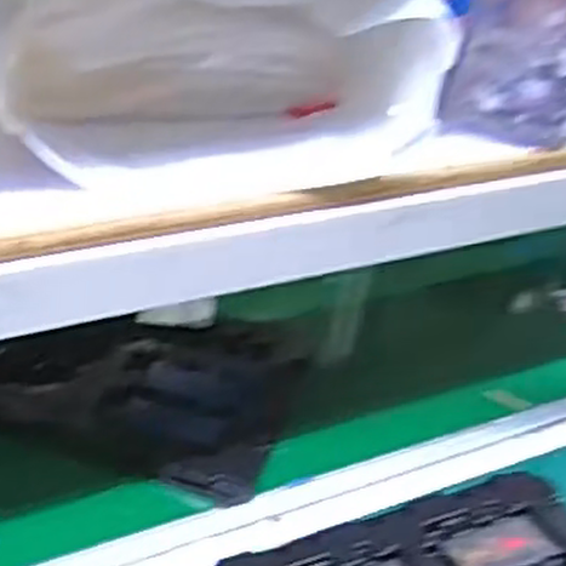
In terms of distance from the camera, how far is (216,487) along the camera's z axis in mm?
608

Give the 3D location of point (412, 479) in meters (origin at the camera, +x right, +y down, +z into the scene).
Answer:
(0.090, 0.138, 0.645)

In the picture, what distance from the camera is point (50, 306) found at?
0.458 meters

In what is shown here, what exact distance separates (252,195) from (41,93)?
13.5 centimetres

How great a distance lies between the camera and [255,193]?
0.487 meters

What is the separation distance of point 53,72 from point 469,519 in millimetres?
391

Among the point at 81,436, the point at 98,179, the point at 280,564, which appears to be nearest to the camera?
the point at 98,179

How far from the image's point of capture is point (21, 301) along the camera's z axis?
0.450 meters

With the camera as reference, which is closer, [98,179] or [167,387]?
[98,179]

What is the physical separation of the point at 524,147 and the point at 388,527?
0.829ft

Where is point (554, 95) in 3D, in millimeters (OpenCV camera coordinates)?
(156, -108, 575)

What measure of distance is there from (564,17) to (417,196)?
0.127 meters

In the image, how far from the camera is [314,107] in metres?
0.582

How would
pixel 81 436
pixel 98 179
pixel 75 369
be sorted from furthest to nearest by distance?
pixel 75 369
pixel 81 436
pixel 98 179

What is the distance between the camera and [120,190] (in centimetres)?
45.3

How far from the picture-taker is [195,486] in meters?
0.603

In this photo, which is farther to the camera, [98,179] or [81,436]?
[81,436]

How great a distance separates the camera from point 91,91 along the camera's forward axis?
522 millimetres

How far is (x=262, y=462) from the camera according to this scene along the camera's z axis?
0.639 m

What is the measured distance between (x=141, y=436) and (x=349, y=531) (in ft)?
0.528

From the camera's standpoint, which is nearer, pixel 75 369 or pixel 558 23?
pixel 558 23

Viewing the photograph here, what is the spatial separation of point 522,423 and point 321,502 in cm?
20.1

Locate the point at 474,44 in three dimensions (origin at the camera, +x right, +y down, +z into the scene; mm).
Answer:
(114, -144, 596)
